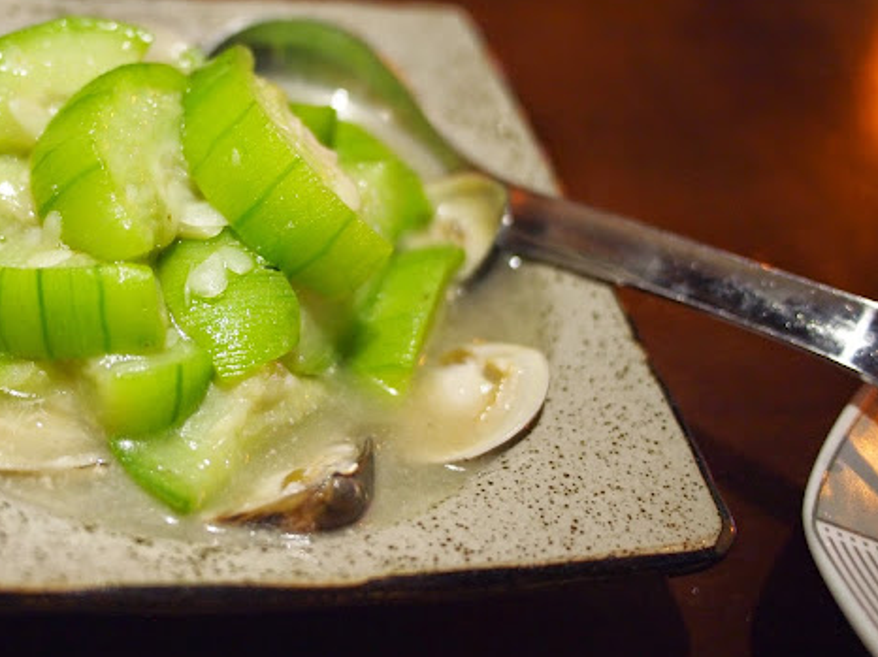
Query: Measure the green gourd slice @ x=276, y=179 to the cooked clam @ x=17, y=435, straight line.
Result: 7.3 cm
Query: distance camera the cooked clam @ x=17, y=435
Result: 32.6 cm
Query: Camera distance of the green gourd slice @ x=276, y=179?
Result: 33.9 cm
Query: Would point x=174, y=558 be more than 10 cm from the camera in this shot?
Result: yes
